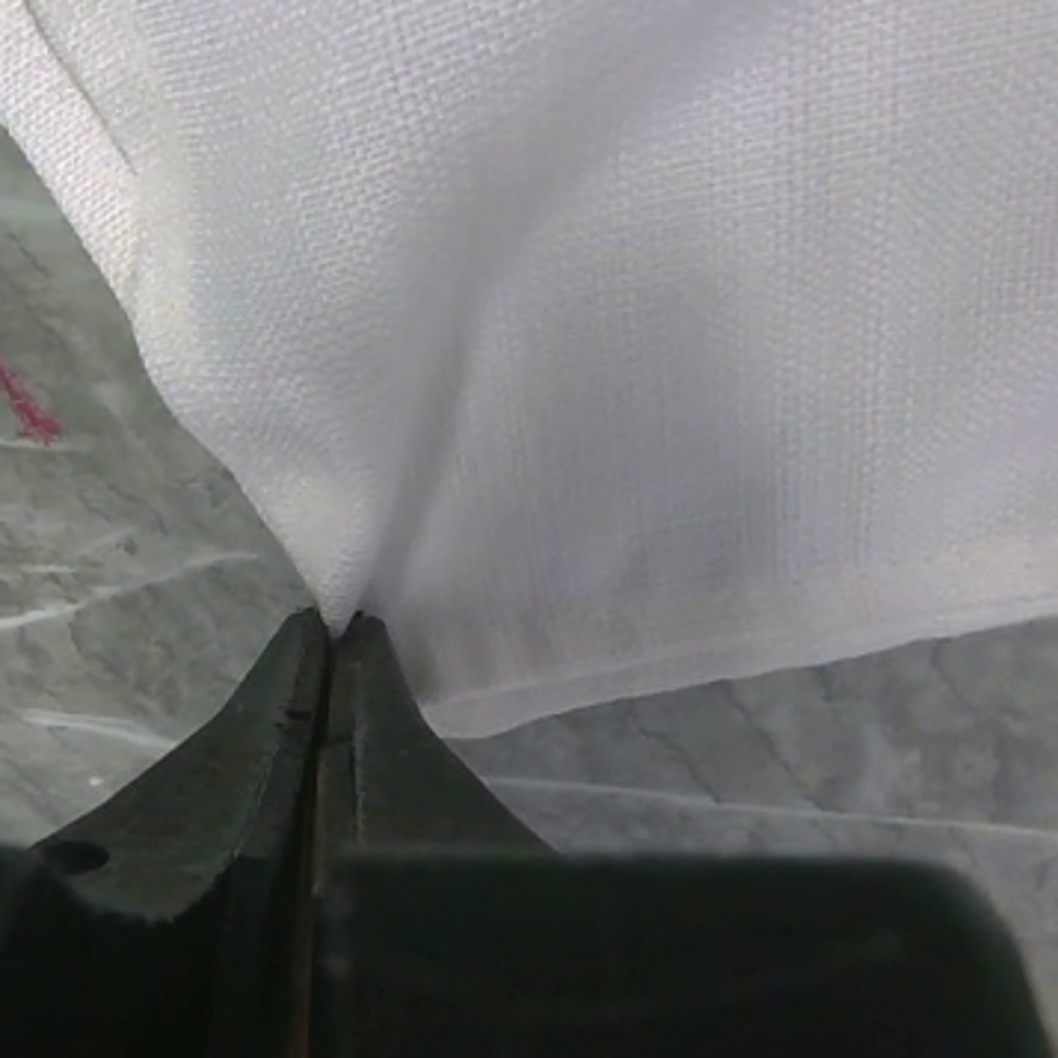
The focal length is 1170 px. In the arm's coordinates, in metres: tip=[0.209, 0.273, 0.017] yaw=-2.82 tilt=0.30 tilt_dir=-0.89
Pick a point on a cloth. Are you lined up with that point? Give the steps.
Cloth: pixel (697, 238)
Going straight down, the gripper lands at: (339, 618)
Error right in the picture: about 0.038 m
Error up in the picture: about 0.055 m
Picture right, in the arm's axes = (cos(yaw), sin(yaw)) = (cos(-2.82), sin(-2.82)) = (-0.949, -0.316)
Picture up, in the arm's axes = (-sin(yaw), cos(yaw)) = (0.316, -0.949)
Move = error right * picture right + error up * picture up = 0.038 * (-0.949, -0.316) + 0.055 * (0.316, -0.949) = (-0.019, -0.064) m
Target = tip + move = (0.209, 0.273) + (-0.019, -0.064) = (0.190, 0.209) m
Length of the move = sqrt((-0.019)^2 + (-0.064)^2) = 0.067 m
Lined up (within 0.02 m)? 0.067 >= 0.02, so no
